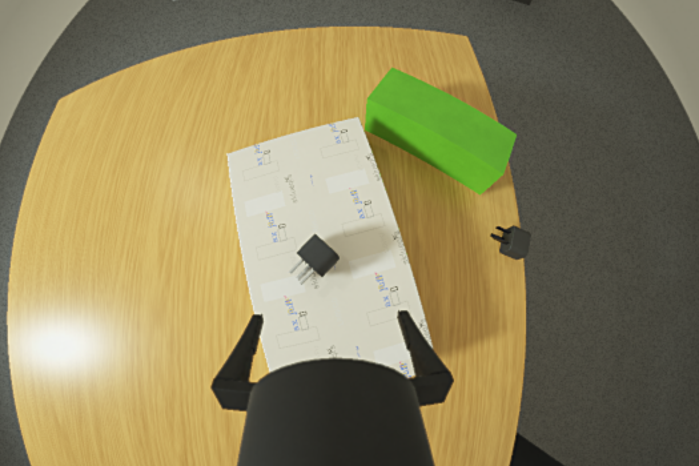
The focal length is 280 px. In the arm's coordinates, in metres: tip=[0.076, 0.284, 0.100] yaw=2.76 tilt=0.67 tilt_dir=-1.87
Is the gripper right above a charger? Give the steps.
Charger: pixel (513, 241)
Where the gripper would land if lowered straight down: (336, 311)
Offset right in the image: about 0.186 m
Offset up in the image: about 0.055 m
Image right, in the arm's axes = (cos(yaw), sin(yaw)) = (cos(2.76), sin(2.76)) = (-0.928, 0.372)
Image up, in the arm's axes = (-sin(yaw), cos(yaw)) = (-0.372, -0.928)
Move = offset right * image right + offset up * image up = 0.186 * (-0.928, 0.372) + 0.055 * (-0.372, -0.928) = (-0.193, 0.018) m
New position = tip + move = (0.076, 0.284) + (-0.193, 0.018) = (-0.117, 0.302) m
Length of the move = sqrt((-0.193)^2 + 0.018^2) = 0.194 m
Lined up (within 0.02 m)? 0.194 >= 0.02, so no
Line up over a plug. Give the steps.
Plug: pixel (316, 258)
Where the gripper would land if lowered straight down: (336, 311)
Offset right in the image: about -0.014 m
Offset up in the image: about 0.042 m
Image right, in the arm's axes = (cos(yaw), sin(yaw)) = (cos(2.76), sin(2.76)) = (-0.928, 0.372)
Image up, in the arm's axes = (-sin(yaw), cos(yaw)) = (-0.372, -0.928)
Move = offset right * image right + offset up * image up = -0.014 * (-0.928, 0.372) + 0.042 * (-0.372, -0.928) = (-0.003, -0.044) m
New position = tip + move = (0.076, 0.284) + (-0.003, -0.044) = (0.073, 0.240) m
Length of the move = sqrt((-0.003)^2 + (-0.044)^2) = 0.044 m
Already lined up (within 0.02 m)? 0.044 >= 0.02, so no
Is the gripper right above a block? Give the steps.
Block: pixel (440, 129)
Where the gripper would land if lowered straight down: (336, 311)
Offset right in the image: about 0.108 m
Offset up in the image: about 0.165 m
Image right, in the arm's axes = (cos(yaw), sin(yaw)) = (cos(2.76), sin(2.76)) = (-0.928, 0.372)
Image up, in the arm's axes = (-sin(yaw), cos(yaw)) = (-0.372, -0.928)
Move = offset right * image right + offset up * image up = 0.108 * (-0.928, 0.372) + 0.165 * (-0.372, -0.928) = (-0.162, -0.113) m
New position = tip + move = (0.076, 0.284) + (-0.162, -0.113) = (-0.086, 0.171) m
Length of the move = sqrt((-0.162)^2 + (-0.113)^2) = 0.198 m
Lined up (within 0.02 m)? 0.198 >= 0.02, so no
